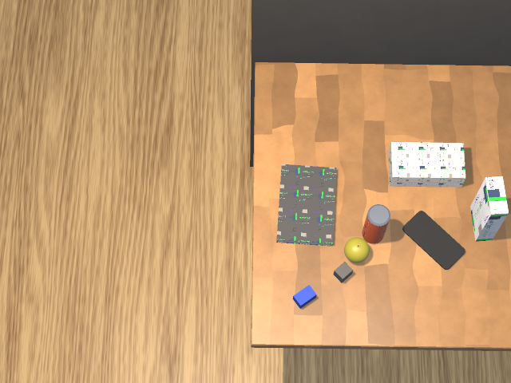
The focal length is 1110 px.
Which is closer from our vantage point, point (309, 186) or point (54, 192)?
point (309, 186)

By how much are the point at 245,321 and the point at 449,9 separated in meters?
1.18

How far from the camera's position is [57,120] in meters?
3.52

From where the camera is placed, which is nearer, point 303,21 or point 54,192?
point 303,21

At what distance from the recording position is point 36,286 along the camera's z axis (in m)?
3.31

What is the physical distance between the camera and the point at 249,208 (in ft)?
11.19

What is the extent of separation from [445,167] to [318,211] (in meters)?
0.32

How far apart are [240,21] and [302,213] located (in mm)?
1186

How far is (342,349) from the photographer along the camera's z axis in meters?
3.25

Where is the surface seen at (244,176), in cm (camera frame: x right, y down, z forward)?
(-3.4, -4.6, 344.9)

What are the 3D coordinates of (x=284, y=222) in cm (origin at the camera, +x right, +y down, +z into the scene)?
(7.0, 7.4, 264.7)

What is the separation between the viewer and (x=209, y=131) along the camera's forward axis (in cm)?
350.6

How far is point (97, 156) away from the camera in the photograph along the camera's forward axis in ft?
11.39

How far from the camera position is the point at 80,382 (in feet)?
10.52

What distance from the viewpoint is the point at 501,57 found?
278.8cm

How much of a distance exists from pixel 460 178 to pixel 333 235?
0.34 meters
